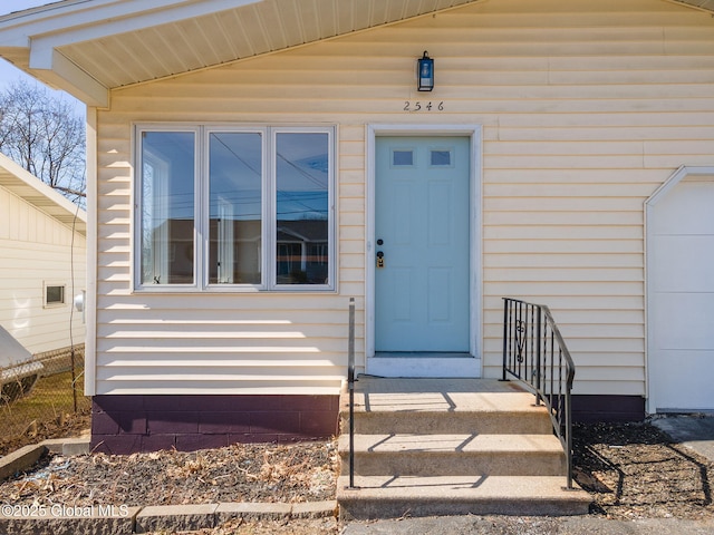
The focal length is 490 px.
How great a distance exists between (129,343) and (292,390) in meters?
1.46

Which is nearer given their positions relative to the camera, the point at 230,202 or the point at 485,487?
the point at 485,487

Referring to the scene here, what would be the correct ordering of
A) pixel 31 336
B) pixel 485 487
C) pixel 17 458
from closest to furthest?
pixel 485 487, pixel 17 458, pixel 31 336

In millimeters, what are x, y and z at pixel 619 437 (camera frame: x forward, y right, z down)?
(4035, 2146, 1390)

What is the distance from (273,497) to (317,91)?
323 cm

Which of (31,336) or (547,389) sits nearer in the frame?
(547,389)

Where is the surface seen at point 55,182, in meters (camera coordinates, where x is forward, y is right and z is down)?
(21.12, -12.91, -3.65)

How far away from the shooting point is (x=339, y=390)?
4223 mm

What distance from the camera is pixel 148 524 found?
10.1ft

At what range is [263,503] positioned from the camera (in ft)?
10.7

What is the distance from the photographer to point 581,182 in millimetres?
4305

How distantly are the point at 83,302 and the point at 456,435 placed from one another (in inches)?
132

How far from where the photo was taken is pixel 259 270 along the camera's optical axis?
430 centimetres

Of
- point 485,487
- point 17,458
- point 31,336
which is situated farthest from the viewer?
point 31,336

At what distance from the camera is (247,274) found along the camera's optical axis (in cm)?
431

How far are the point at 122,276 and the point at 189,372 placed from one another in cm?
101

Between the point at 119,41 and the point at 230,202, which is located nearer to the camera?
the point at 119,41

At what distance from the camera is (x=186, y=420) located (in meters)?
4.24

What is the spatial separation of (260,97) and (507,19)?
7.39 feet

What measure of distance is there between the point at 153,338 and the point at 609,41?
4.73 metres

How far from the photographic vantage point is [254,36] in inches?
156

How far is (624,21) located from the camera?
4.31m

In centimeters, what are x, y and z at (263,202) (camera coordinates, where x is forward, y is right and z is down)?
(430, -81, -57)
